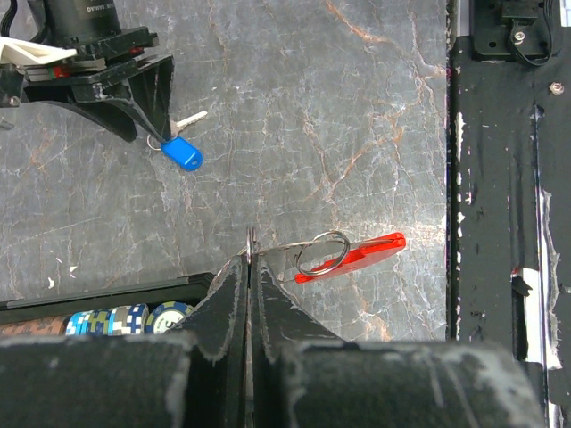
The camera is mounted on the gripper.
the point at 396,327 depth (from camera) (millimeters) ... 312
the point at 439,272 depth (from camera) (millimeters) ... 320
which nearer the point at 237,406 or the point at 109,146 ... point at 237,406
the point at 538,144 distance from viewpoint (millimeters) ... 335
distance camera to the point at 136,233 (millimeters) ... 350
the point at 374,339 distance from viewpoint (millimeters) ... 312
